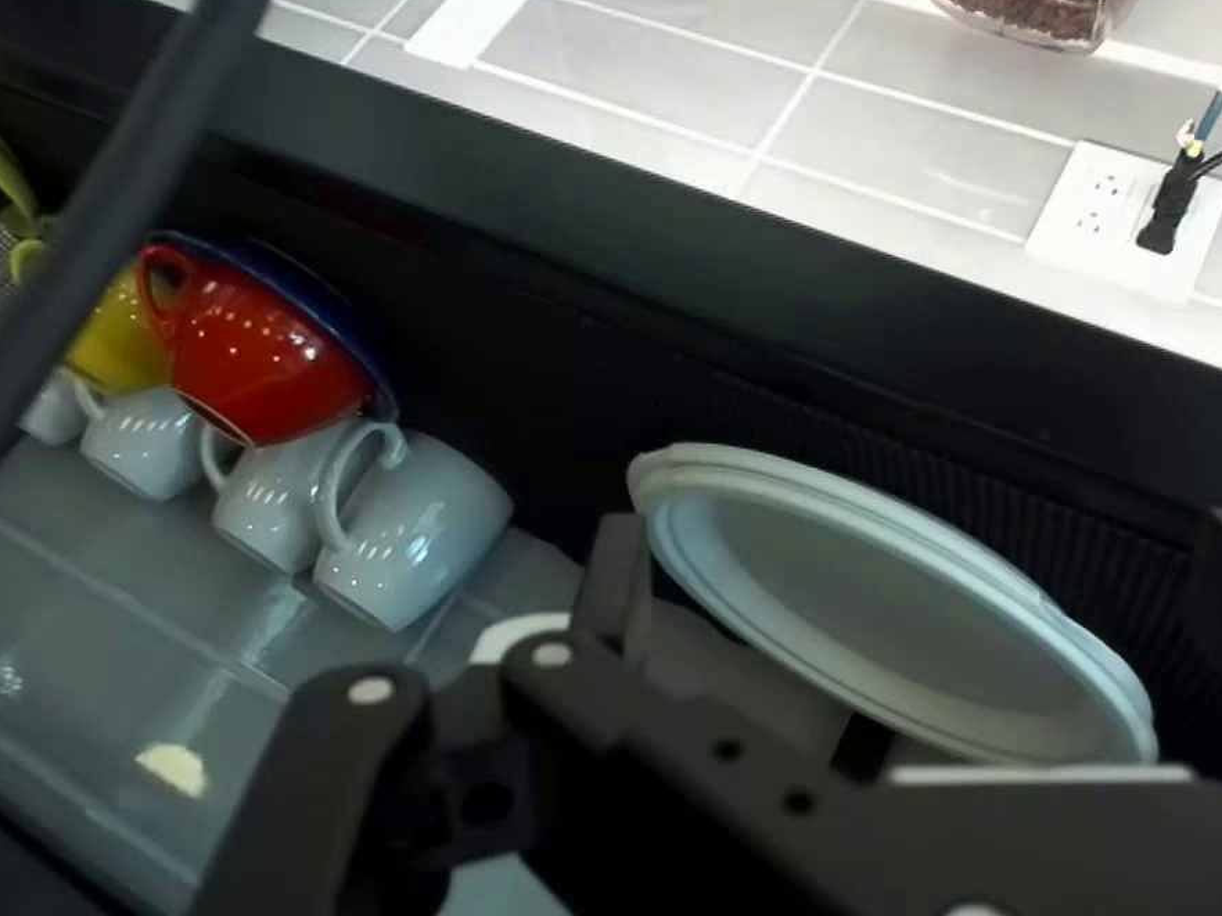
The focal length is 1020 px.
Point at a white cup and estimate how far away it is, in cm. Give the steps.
Pixel: (140, 439)
Endpoints: (83, 437), (195, 446)
Size in pixels = sqrt((195 - 83)^2 + (446 - 437)^2) = 112 px
True size ≈ 6.8 cm
Distance from the camera = focal length * true size / size in pixels = 1020 * 6.8 / 112 = 61.9 cm
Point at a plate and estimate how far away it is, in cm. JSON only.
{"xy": [855, 588], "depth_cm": 41.4}
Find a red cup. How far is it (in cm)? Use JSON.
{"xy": [269, 377], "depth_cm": 44.8}
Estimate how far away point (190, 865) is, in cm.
56.2
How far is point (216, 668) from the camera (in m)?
0.61
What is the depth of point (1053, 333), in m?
0.29
